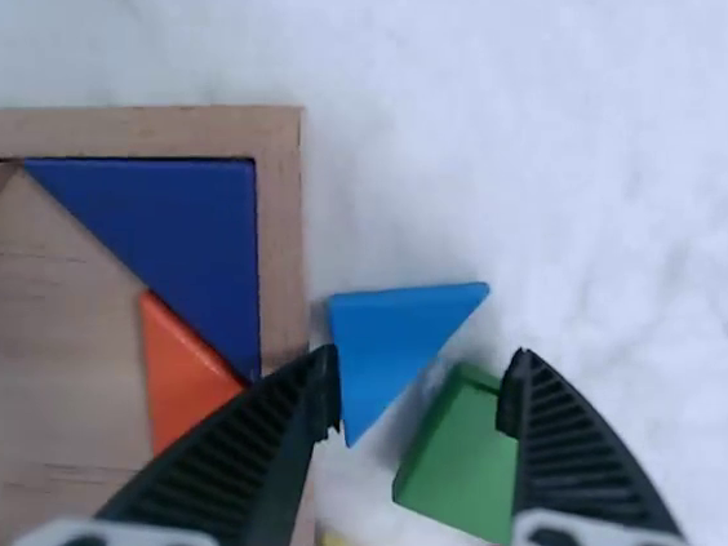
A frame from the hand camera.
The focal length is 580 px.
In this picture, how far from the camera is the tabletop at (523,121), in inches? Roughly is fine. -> That's 5 in.
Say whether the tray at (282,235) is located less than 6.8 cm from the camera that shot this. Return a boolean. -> False
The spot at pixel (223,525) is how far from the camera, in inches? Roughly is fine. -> 3 in.
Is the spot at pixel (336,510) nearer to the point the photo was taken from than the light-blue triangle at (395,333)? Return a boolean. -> False
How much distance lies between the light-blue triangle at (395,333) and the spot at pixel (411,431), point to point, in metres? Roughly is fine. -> 0.03 m
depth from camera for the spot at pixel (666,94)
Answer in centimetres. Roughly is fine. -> Depth: 11 cm.
